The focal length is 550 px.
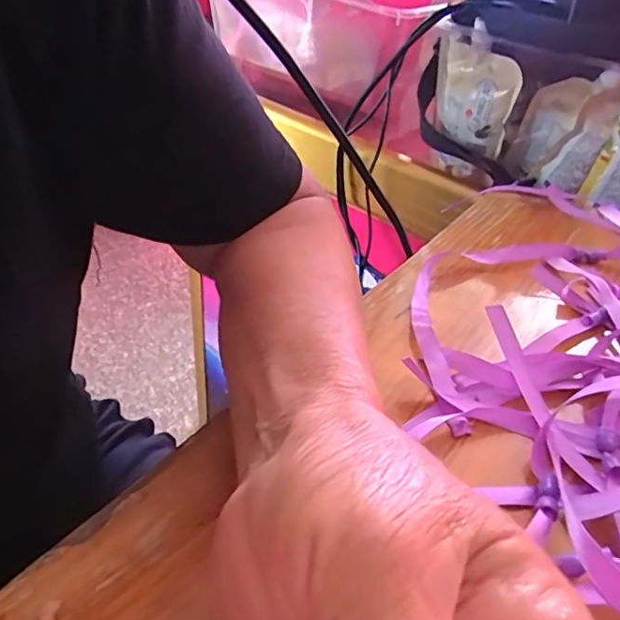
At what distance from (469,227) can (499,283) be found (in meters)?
0.07

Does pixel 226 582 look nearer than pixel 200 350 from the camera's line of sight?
Yes

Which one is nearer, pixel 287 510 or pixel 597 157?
pixel 287 510

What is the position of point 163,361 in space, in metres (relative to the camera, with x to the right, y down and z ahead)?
(-0.338, 0.119, 1.290)

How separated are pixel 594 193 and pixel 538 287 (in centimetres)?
21.8

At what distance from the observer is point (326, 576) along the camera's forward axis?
0.10 metres

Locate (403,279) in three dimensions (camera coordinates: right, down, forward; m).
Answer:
(0.065, -0.021, 0.379)

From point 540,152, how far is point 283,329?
410mm

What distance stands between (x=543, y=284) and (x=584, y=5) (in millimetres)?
268

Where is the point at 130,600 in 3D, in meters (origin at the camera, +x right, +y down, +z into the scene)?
(-0.059, 0.096, 0.185)

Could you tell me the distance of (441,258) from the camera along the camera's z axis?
1.191 ft

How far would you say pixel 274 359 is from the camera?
19.9 centimetres

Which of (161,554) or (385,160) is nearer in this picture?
(161,554)

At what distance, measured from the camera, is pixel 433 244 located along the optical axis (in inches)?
15.46

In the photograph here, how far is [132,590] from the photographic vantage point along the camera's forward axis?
0.19m

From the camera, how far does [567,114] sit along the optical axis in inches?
19.06

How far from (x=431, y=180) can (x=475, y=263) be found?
8.58 inches

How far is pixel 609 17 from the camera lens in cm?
43.8

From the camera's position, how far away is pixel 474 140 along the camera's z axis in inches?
21.19

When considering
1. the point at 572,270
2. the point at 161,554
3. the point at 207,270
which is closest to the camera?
the point at 161,554

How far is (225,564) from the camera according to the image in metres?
0.14

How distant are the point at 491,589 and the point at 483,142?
50.6 centimetres

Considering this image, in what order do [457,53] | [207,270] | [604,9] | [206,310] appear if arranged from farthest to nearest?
[206,310]
[457,53]
[604,9]
[207,270]
